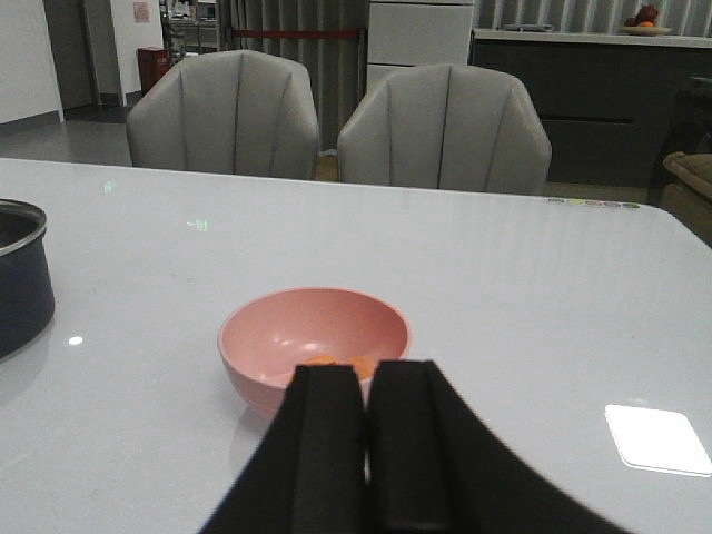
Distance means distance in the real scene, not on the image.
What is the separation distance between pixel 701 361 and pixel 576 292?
0.138 meters

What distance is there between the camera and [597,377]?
44.7cm

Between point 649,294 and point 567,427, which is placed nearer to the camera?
point 567,427

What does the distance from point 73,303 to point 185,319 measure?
4.47 inches

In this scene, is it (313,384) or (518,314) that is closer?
(313,384)

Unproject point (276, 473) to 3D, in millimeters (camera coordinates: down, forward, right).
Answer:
(32, 80, -11)

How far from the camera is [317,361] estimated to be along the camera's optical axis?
0.435 metres

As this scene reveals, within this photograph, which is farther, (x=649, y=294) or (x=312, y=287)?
(x=649, y=294)

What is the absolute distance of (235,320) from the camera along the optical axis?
0.425 meters

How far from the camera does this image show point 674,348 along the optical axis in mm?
493

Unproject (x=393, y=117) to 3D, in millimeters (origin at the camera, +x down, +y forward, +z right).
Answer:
(-325, 1301, 96)

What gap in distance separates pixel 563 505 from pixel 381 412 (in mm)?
37

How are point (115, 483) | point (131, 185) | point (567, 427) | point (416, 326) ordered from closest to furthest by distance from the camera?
point (115, 483) → point (567, 427) → point (416, 326) → point (131, 185)

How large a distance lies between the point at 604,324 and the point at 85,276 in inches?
20.72

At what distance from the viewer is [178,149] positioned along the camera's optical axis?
54.68 inches

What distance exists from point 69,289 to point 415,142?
3.047ft

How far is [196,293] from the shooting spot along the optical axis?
0.556 metres

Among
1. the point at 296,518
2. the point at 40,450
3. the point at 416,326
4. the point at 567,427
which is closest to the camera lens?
the point at 296,518

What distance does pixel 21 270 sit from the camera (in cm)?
43.0

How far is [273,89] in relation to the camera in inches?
53.55

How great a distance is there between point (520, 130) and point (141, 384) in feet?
3.348

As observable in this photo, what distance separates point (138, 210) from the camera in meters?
0.776

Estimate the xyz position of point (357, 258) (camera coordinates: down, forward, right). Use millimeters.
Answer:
(5, 647, 6)
